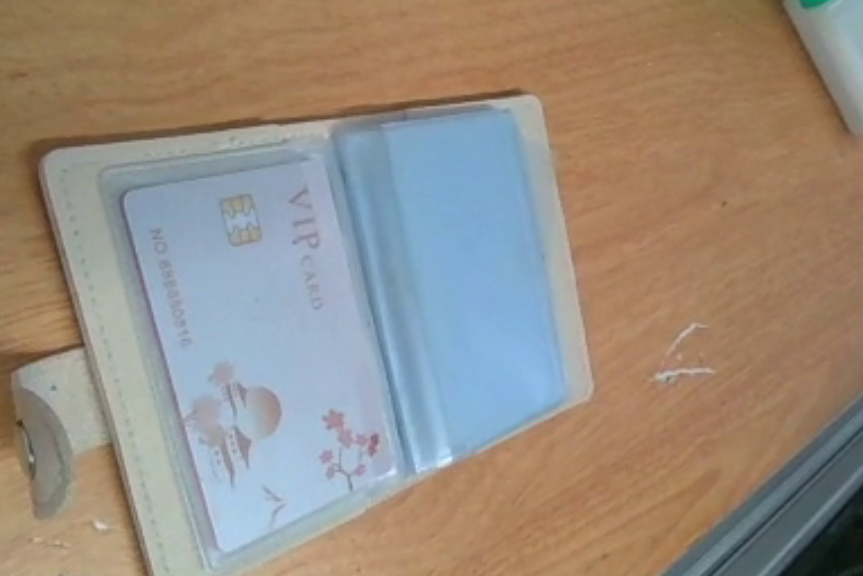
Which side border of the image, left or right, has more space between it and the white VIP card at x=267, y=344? Right
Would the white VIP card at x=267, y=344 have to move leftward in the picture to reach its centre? No
